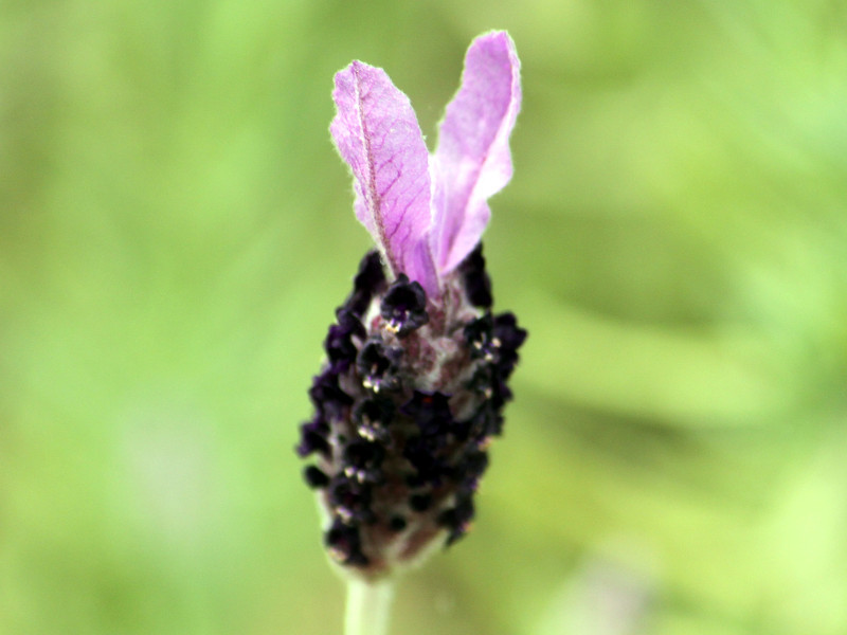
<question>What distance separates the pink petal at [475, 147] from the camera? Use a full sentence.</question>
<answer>The pink petal at [475, 147] is at a depth of 10.7 cm.</answer>
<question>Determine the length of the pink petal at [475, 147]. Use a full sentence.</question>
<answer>In the real world, the longest dimension of the pink petal at [475, 147] is about 1.9 cm.</answer>
